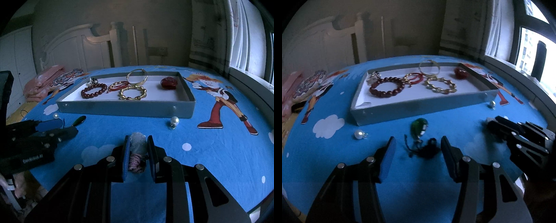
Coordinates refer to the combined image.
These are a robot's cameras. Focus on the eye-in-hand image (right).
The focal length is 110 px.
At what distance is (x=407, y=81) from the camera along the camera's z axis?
237mm

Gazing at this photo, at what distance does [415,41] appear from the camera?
813 mm

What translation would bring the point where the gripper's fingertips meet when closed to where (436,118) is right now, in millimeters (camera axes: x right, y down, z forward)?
(28, -26, 34)

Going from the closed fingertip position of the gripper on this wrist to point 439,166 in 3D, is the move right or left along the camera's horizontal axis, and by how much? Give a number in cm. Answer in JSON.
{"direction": "right", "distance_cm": 2.4}

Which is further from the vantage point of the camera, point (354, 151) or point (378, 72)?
point (378, 72)

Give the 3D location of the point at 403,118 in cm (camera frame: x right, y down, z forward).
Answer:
(-2.4, 0.8, 16.1)

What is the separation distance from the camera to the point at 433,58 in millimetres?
460

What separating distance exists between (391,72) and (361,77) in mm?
113

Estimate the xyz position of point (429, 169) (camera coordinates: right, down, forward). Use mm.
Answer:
(12, 63, 105)

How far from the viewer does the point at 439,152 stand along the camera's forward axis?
0.12m

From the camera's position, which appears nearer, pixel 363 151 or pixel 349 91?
pixel 363 151

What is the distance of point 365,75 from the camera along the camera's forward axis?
0.23 meters

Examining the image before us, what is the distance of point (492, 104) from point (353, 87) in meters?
0.34

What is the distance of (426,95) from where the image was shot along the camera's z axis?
20.5 centimetres

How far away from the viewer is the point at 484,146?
0.12 m

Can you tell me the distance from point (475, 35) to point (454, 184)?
74.1 cm

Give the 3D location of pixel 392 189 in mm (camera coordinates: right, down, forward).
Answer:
(-27, 79, 86)

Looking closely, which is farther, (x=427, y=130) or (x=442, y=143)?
(x=427, y=130)

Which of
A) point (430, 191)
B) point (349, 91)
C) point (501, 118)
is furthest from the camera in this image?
point (349, 91)

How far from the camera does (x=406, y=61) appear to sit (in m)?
0.41

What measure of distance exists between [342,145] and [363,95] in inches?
4.39

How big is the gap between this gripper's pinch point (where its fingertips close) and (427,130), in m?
0.02

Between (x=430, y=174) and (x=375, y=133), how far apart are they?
3.56 inches

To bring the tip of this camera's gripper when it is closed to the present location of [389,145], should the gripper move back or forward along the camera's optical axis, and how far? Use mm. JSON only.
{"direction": "back", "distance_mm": 40}

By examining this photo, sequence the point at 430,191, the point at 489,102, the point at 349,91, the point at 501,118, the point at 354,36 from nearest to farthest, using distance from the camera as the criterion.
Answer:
the point at 430,191, the point at 501,118, the point at 489,102, the point at 349,91, the point at 354,36

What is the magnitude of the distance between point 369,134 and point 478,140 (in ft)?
0.52

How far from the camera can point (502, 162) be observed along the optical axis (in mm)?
101
